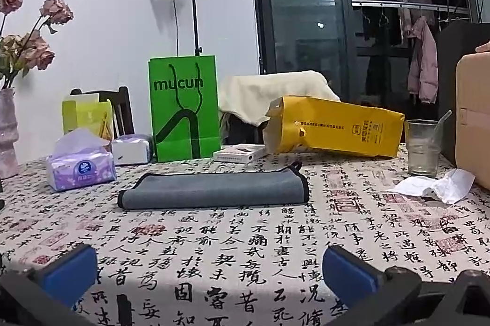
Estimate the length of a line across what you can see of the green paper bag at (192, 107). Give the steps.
Real size ≈ 17.5 cm
Edge pixels: (151, 110), (217, 106)
Size in the image = √((217 - 151)² + (110 - 106)²) = 66 px
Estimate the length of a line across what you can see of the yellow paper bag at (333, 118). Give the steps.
Real size ≈ 11.1 cm
Edge pixels: (332, 150), (334, 101)
Size in the image = √((334 - 332)² + (150 - 101)²) = 49 px
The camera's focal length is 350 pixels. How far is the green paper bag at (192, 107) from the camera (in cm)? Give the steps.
Distance = focal length · real size / size in the image = 350 · 17.5 / 66 = 92.8 cm
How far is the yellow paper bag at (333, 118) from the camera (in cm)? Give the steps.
Distance = focal length · real size / size in the image = 350 · 11.1 / 49 = 79.3 cm
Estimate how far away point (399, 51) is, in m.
3.071
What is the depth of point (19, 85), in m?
1.009
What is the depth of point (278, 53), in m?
2.372
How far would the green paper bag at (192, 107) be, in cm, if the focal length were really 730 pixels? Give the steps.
Distance = focal length · real size / size in the image = 730 · 17.5 / 66 = 193.6 cm
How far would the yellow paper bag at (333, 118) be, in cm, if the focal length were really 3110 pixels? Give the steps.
Distance = focal length · real size / size in the image = 3110 · 11.1 / 49 = 704.5 cm
